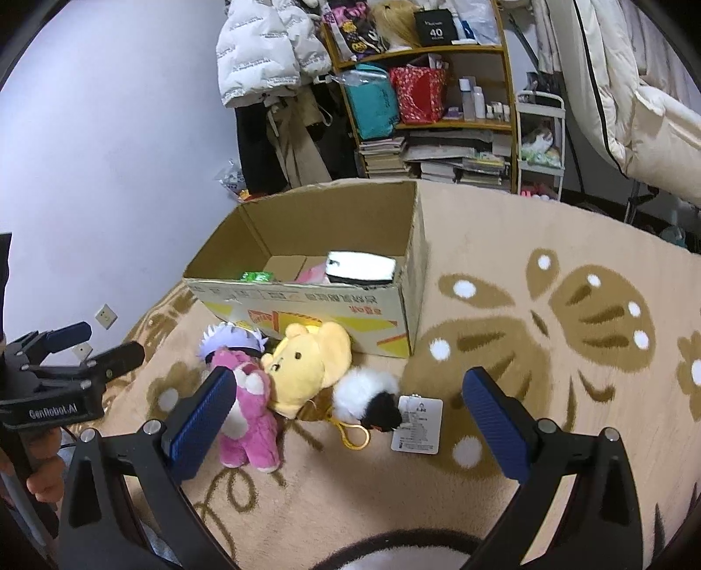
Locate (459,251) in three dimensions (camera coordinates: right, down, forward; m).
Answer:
(0.148, -0.052, 0.340)

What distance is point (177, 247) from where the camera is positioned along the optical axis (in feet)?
3.611

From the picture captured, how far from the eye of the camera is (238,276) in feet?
1.160

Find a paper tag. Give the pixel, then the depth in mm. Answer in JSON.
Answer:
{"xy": [419, 423], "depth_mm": 209}

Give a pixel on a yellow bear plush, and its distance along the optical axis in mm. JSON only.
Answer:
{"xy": [307, 368], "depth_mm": 217}

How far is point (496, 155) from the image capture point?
910 millimetres

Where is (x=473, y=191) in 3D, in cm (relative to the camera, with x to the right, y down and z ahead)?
(23.6, -19.0, 45.4)

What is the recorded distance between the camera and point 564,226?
324 millimetres

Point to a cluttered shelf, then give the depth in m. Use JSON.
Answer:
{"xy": [438, 97], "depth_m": 0.819}

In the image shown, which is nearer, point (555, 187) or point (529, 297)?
point (529, 297)

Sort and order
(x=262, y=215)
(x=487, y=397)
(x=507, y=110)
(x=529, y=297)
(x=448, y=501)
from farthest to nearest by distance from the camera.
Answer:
(x=507, y=110) → (x=262, y=215) → (x=529, y=297) → (x=448, y=501) → (x=487, y=397)

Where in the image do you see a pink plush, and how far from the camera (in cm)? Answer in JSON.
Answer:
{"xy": [250, 421], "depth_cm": 20.6}

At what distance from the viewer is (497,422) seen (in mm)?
72

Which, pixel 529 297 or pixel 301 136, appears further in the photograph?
pixel 301 136

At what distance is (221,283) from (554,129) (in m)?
1.255

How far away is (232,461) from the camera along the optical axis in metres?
0.199

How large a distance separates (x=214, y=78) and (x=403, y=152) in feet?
3.413

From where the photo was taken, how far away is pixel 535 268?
0.928 feet

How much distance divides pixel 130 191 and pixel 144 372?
0.983m

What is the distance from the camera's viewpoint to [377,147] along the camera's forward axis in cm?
104.7

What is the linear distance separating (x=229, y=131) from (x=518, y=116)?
4.276 feet
